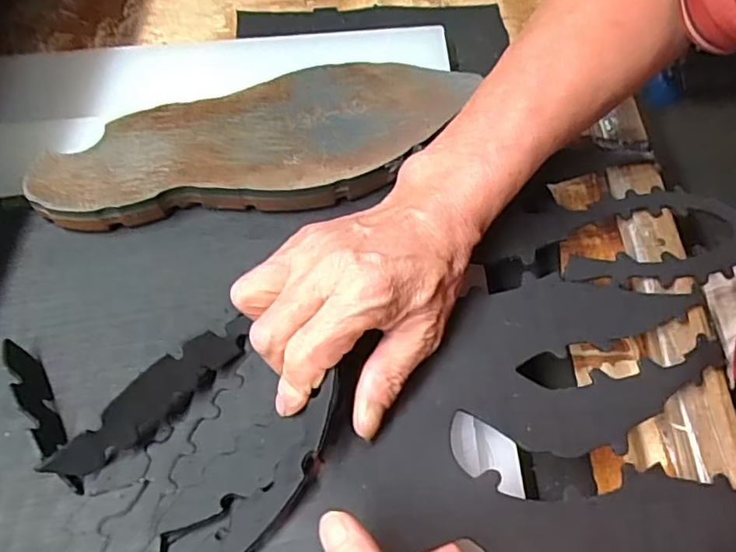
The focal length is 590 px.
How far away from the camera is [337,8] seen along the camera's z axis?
0.553 m

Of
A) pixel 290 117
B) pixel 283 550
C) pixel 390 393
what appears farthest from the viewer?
pixel 290 117

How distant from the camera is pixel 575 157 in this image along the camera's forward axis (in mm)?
411

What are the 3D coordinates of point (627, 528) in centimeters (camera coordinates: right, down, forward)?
(12.1, 11.8, 27.6)

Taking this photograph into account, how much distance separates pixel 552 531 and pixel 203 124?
1.047 feet

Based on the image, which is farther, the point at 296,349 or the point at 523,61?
the point at 523,61

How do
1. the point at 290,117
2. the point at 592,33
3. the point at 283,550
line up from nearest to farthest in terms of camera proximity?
1. the point at 283,550
2. the point at 592,33
3. the point at 290,117

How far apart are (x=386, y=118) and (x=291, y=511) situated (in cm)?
24.9

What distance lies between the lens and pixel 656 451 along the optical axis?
1.135 ft

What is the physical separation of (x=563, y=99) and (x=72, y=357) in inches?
12.25

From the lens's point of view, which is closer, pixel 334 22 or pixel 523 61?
pixel 523 61

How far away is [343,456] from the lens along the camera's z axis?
28.0 centimetres

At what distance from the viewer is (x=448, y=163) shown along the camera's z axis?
33.3cm

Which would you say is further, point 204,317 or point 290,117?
point 290,117

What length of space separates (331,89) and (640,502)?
314mm

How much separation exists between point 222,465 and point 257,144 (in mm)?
202

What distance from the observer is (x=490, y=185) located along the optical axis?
32.5 centimetres

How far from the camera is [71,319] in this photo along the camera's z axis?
1.141ft

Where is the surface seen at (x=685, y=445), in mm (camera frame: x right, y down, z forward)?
(174, 93, 325)

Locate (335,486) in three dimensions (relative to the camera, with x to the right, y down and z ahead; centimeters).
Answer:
(-1.5, 9.5, 26.8)

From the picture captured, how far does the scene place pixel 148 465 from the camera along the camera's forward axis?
297mm

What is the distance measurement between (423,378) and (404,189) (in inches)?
4.16

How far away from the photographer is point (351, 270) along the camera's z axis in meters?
0.286
